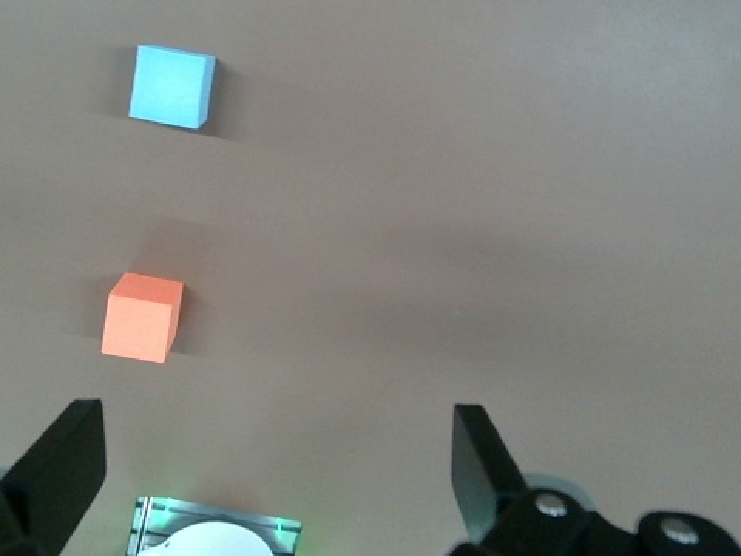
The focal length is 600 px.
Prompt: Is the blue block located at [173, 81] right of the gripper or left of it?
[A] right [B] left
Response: B

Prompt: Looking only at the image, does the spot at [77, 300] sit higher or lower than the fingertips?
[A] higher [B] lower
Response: A

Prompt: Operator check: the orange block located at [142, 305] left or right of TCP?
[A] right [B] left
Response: B

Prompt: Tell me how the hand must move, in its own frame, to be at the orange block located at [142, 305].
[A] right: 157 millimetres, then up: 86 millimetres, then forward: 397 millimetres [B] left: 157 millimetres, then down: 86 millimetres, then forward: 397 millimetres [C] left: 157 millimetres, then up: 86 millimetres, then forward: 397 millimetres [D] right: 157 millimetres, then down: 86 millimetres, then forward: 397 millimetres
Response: B

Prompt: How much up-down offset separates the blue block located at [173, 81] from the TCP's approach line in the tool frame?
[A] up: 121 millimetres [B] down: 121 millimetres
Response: A

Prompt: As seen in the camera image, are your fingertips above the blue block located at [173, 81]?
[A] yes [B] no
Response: B

